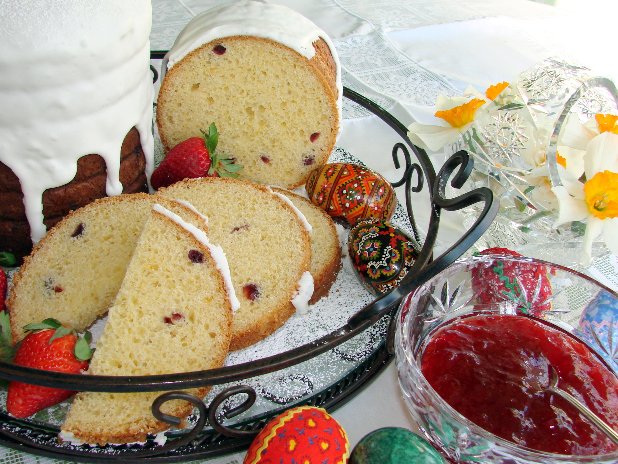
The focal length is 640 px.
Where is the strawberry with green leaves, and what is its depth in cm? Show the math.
Position in the image: (46, 357)
Endpoints: (17, 417), (64, 328)
Size in pixels = √((64 - 17)² + (417 - 328)²) = 101 px
True size ≈ 5.0 cm
Depth = focal length × true size / size in pixels = 640 × 5.0 / 101 = 31.7 cm
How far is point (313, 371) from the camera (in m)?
0.352
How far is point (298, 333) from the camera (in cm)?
37.7
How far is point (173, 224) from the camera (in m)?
0.378
